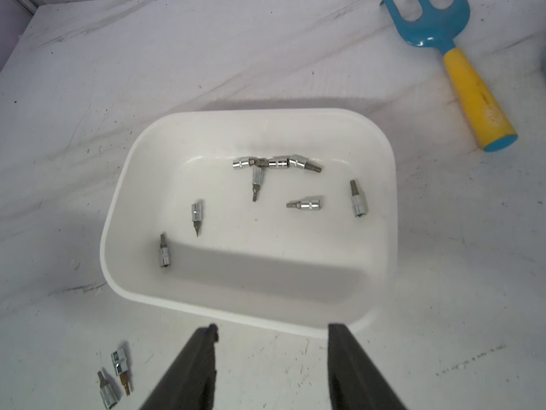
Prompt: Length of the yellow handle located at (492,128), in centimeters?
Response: 10.2

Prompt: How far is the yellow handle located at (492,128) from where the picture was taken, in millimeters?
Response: 234

